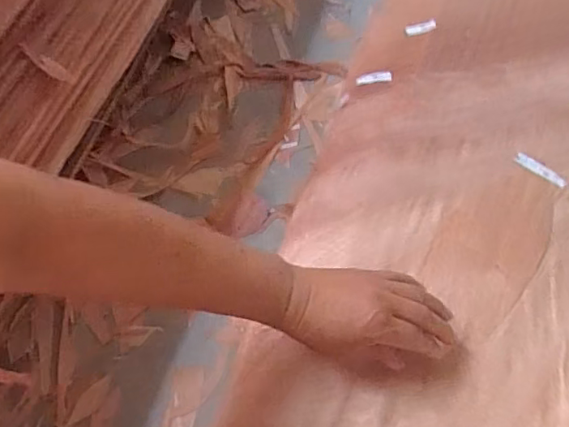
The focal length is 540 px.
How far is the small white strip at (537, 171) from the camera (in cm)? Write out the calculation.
Edges: (515, 156), (566, 184)
True span ≈ 6.1 cm
Apparent span = √((566 − 515)² + (184 − 156)²) = 58 px
Depth = focal length × true span / apparent span = 540 × 6.1 / 58 = 56.8 cm
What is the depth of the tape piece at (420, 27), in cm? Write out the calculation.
Edges: (404, 32), (436, 23)
True span ≈ 4.2 cm
Apparent span = √((436 − 404)² + (32 − 23)²) = 33 px
Depth = focal length × true span / apparent span = 540 × 4.2 / 33 = 68.7 cm
